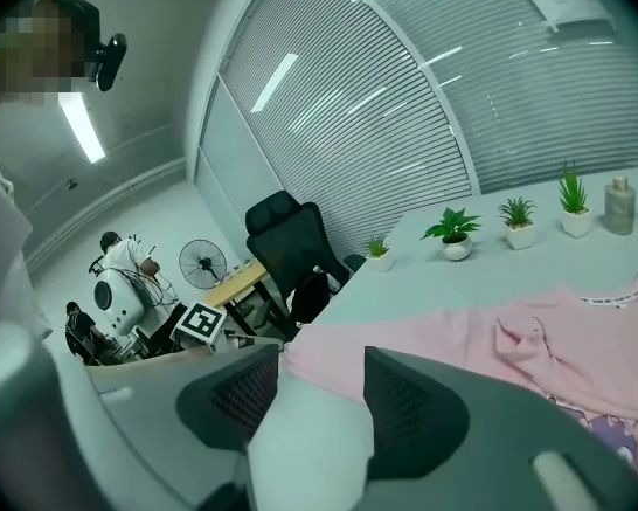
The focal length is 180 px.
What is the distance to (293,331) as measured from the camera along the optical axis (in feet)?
3.065

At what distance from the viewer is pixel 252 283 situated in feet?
3.826

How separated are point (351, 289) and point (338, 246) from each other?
834 millimetres

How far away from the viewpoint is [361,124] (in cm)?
69.7

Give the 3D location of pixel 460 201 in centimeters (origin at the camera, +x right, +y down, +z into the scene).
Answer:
(53.9, -21.0, 55.2)

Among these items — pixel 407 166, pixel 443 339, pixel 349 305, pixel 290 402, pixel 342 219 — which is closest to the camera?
pixel 443 339

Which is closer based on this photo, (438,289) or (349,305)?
(438,289)

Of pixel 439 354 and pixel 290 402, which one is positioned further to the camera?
pixel 290 402

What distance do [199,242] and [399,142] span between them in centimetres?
291.5

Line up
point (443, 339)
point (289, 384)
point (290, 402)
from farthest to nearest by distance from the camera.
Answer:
point (289, 384) → point (290, 402) → point (443, 339)

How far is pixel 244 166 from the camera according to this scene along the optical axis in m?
1.444

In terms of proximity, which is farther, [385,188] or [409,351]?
[385,188]

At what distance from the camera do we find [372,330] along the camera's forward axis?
27.3cm

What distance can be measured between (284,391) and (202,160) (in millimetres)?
2737

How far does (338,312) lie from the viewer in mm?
368

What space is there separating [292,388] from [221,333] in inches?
5.71

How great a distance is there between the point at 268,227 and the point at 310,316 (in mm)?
588

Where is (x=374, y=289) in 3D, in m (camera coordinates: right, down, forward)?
(0.122, 0.074, 0.374)

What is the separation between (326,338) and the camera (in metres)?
0.310

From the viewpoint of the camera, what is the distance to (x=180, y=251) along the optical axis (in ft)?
8.308

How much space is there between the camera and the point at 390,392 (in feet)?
0.201

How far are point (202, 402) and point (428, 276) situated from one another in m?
0.374

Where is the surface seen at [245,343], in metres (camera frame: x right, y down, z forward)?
(-0.129, 0.153, 0.278)
